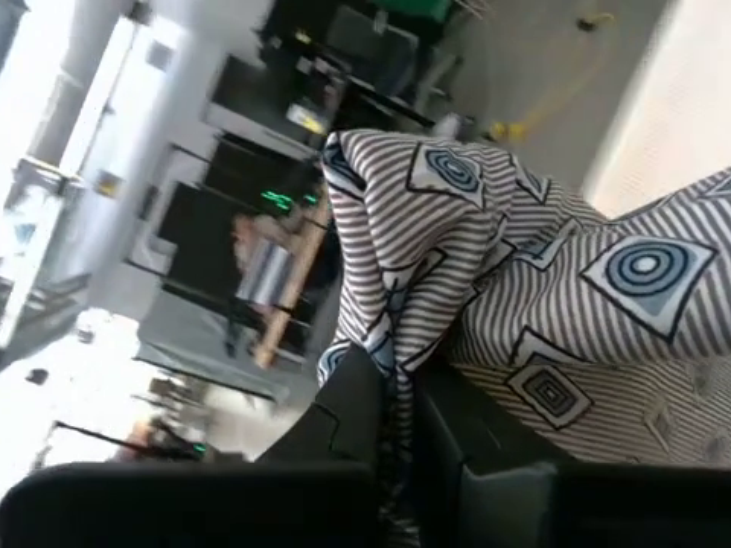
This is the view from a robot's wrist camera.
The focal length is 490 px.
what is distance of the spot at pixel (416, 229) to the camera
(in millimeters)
About 91 mm from the camera.

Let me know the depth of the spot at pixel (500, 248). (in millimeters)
Close to 102 mm.

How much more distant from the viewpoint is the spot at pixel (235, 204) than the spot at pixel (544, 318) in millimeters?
The spot at pixel (235, 204) sits 4185 mm further back.

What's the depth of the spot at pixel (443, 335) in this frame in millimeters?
Around 97 mm.

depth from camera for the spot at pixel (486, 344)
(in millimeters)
Close to 96 mm.

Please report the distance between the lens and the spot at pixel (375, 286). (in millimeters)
I'd say 92 mm.

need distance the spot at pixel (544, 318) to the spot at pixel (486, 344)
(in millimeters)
Straight line: 12 mm.

